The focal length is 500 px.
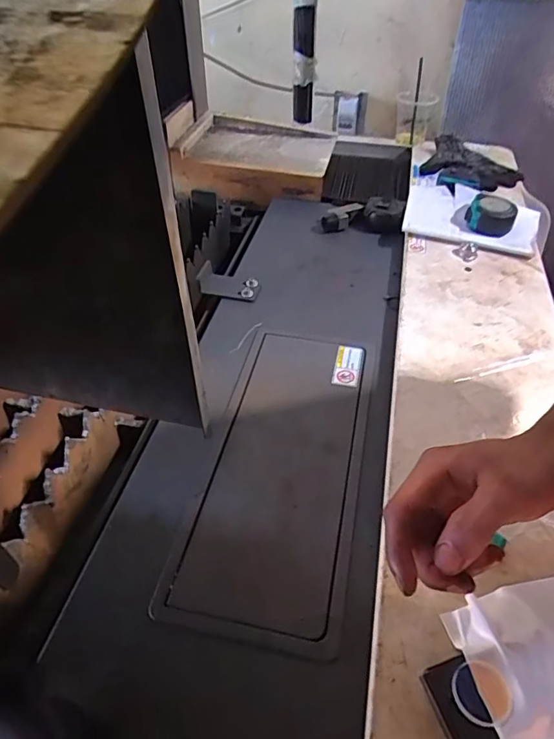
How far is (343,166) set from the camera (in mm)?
1053

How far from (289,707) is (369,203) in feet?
2.534

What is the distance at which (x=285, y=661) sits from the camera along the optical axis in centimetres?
38.7

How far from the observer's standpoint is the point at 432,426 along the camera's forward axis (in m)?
0.535

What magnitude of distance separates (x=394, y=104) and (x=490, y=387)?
1.961 metres

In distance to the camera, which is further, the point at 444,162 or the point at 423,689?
the point at 444,162

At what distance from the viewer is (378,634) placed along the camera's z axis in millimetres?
387

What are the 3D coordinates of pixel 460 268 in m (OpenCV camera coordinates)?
(0.283, -0.156, 0.766)

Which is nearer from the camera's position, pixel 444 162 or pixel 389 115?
pixel 444 162

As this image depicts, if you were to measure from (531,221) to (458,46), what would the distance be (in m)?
1.389

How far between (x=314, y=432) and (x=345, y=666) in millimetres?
226

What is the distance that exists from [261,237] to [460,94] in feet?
4.799

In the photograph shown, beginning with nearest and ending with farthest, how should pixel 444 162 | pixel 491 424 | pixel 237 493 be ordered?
pixel 237 493, pixel 491 424, pixel 444 162

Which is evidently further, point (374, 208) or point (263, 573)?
point (374, 208)

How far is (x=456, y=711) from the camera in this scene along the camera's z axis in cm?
33.0

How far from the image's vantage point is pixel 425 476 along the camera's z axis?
0.315 m

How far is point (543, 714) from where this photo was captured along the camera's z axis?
332 mm

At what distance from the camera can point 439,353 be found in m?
0.622

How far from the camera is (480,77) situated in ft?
6.001

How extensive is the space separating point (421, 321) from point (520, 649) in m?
0.404

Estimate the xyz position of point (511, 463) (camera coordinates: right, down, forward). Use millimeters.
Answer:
(142, 57, 302)

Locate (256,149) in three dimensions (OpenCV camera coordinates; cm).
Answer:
(-4.2, -45.2, 102.3)

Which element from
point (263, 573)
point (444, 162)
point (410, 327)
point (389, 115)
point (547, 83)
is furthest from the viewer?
point (389, 115)
